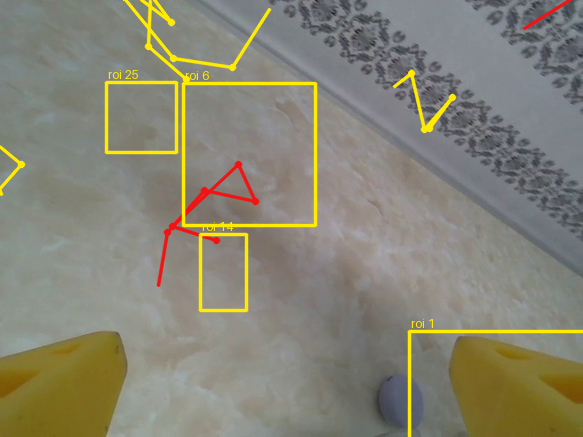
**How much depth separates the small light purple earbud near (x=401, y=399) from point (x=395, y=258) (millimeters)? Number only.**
90

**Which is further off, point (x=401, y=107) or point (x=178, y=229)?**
point (x=401, y=107)

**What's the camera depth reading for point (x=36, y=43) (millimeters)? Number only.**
301

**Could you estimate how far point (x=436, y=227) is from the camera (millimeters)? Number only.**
492

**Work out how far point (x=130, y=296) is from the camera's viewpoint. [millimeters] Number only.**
271

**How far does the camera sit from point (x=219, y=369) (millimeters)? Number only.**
285

